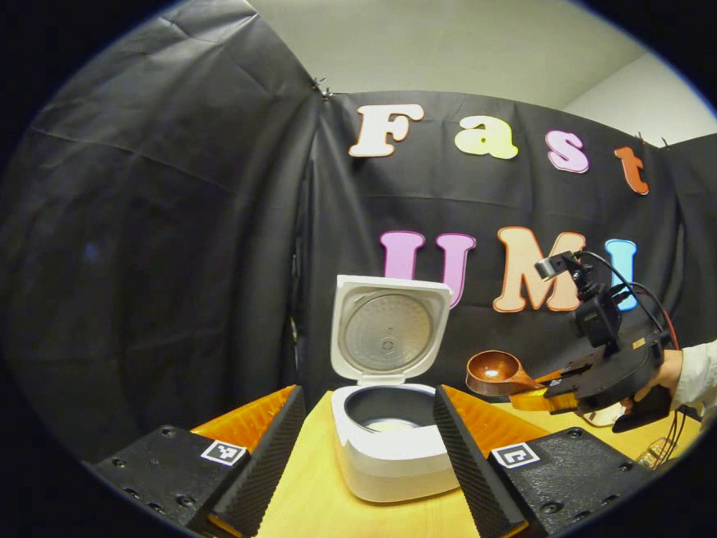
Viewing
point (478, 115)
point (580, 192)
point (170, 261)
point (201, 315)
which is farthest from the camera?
point (478, 115)

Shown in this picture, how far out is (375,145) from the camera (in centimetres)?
89.4

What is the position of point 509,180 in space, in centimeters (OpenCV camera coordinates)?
(52.0, -35.4, 75.9)

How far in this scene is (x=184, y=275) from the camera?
0.458 m

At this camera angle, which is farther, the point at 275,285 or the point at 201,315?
the point at 275,285

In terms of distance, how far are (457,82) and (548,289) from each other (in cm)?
106.0

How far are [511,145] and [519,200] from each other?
25.4 cm

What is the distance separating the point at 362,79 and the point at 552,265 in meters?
1.190

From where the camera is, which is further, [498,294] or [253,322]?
[498,294]

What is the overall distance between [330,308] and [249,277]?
292 mm

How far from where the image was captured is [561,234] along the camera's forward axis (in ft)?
2.314

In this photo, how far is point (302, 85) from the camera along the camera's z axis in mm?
782

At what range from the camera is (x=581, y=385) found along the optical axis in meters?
0.188

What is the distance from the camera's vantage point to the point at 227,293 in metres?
0.598

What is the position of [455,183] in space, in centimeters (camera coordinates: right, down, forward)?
(33.0, -33.7, 81.3)

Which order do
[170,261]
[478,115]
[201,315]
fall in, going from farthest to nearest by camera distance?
[478,115] > [201,315] > [170,261]

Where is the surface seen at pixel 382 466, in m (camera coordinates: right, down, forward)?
(0.023, 0.255, 0.219)

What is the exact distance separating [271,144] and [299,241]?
14.91 inches

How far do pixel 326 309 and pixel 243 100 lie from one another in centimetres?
76.2

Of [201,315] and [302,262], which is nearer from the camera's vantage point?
[201,315]

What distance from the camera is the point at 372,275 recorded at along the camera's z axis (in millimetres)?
892

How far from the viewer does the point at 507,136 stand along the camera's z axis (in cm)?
75.2

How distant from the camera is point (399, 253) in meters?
0.880
